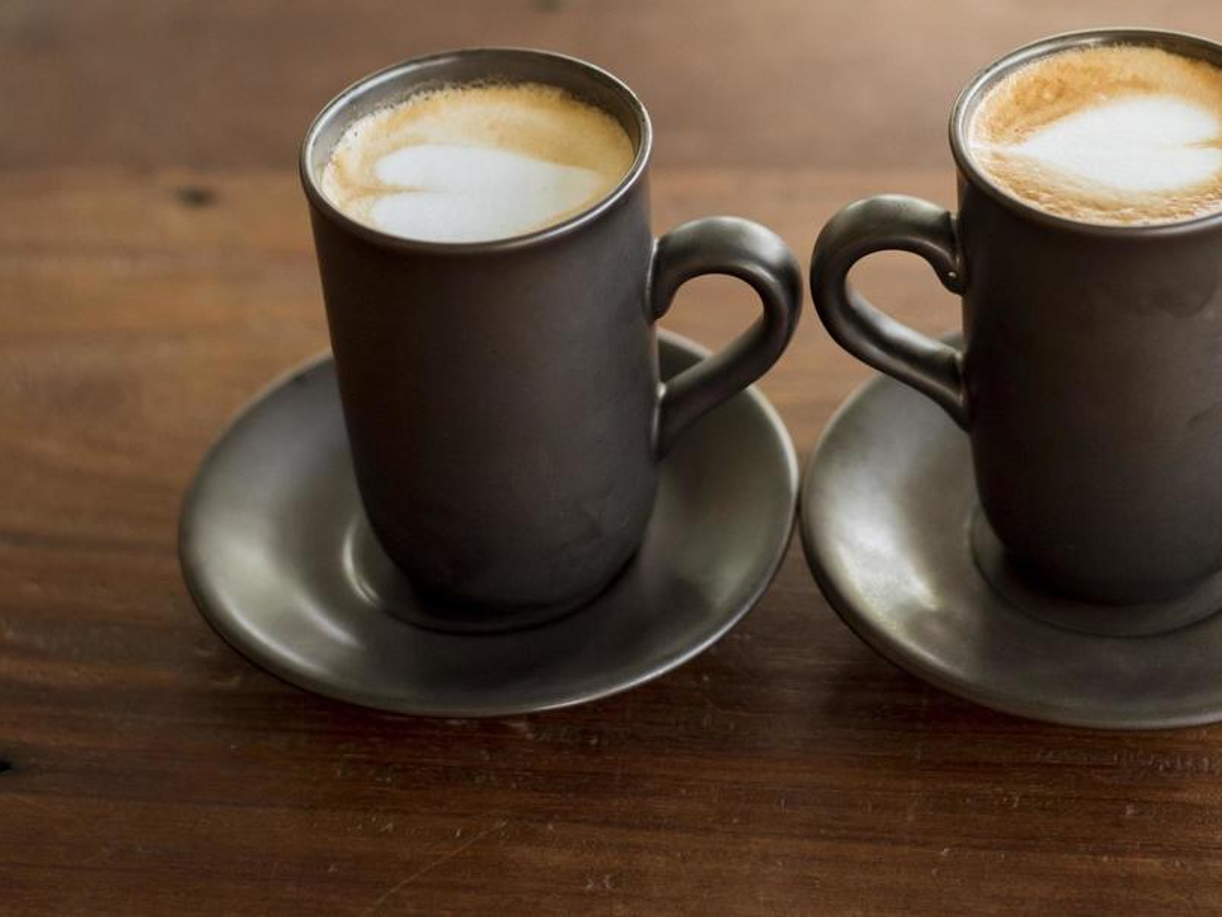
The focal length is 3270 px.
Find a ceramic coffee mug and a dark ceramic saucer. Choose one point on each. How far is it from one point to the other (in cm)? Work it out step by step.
Ceramic coffee mug: pixel (1100, 372), depth ~ 66.5 cm
Dark ceramic saucer: pixel (1133, 671), depth ~ 68.4 cm
Gap in the image plane ~ 6.4 cm
Depth gap = 68.4 - 66.5 = 1.9 cm
Distance = sqrt(gap in the image plane**2 + depth gap**2) = sqrt(6.4**2 + 1.9**2) = 6.7 cm
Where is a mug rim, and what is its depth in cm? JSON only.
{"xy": [1160, 41], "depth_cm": 70.8}
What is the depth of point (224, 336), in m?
0.82
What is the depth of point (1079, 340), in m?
0.66
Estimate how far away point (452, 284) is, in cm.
64.9
